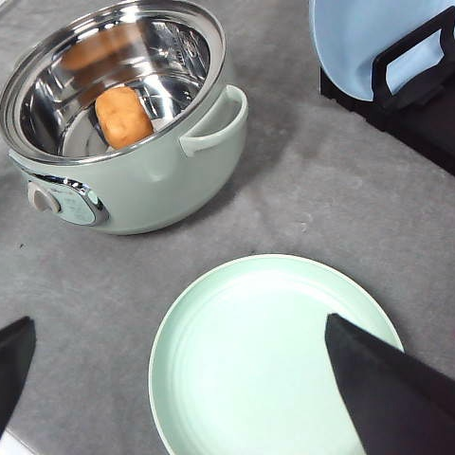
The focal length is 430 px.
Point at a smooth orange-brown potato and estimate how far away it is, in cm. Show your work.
Pixel: (125, 122)
Edges: (101, 126), (141, 106)
Apparent span = sqrt((141 - 101)**2 + (126 - 106)**2) = 45 px
Actual span ~ 4.8 cm
Depth = focal length * actual span / apparent span = 430 * 4.8 / 45 = 45.9 cm
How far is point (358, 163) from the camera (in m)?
0.449
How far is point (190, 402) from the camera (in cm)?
35.6
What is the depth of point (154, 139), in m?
0.358
